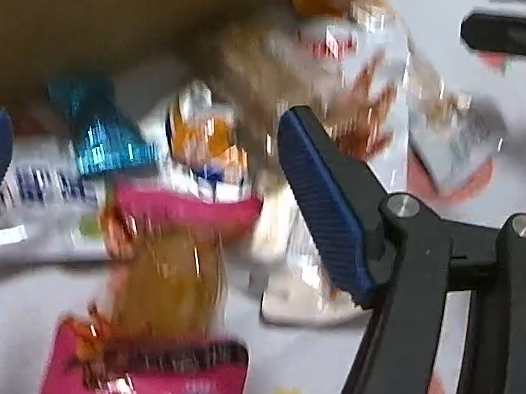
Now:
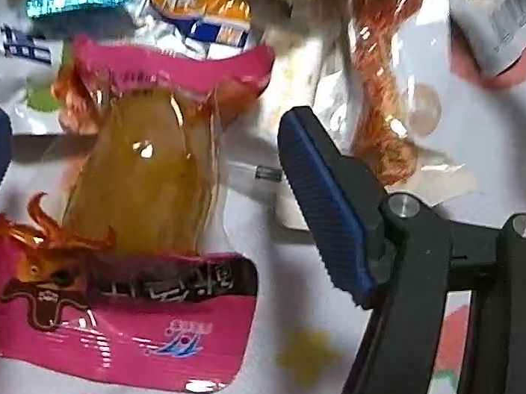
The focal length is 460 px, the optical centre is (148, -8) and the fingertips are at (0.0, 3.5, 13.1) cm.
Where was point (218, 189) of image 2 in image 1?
[221, 296]
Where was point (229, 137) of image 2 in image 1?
[229, 258]
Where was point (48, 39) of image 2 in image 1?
[93, 180]
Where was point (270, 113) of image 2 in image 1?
[261, 240]
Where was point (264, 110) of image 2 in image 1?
[256, 239]
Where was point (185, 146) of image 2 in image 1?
[198, 266]
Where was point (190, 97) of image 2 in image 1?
[203, 234]
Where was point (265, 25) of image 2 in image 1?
[258, 170]
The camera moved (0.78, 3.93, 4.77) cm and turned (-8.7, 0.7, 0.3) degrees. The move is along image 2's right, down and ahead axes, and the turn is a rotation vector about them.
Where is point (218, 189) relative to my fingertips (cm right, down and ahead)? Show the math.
Same point in image 1: (221, 296)
Lens distortion: too large to triangulate
Depth by eye ~ 13.2 cm
Right of the camera ~ 2.2 cm
Down from the camera ~ 6.1 cm
From the fingertips = (right, down, depth) - fingertips = (2.2, 6.1, 13.2) - (0.0, 3.5, 13.1) = (2.2, 2.6, 0.1) cm
Would closing now pinch that exact spot? no
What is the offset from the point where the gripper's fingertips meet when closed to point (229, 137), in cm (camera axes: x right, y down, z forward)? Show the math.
Same point in image 1: (229, 258)
Lens distortion: too large to triangulate
Depth by eye ~ 13.5 cm
Right of the camera ~ 2.5 cm
Down from the camera ~ 4.5 cm
From the fingertips = (right, down, depth) - fingertips = (2.5, 4.5, 13.5) - (0.0, 3.5, 13.1) = (2.5, 1.0, 0.4) cm
Would closing now pinch that exact spot? maybe
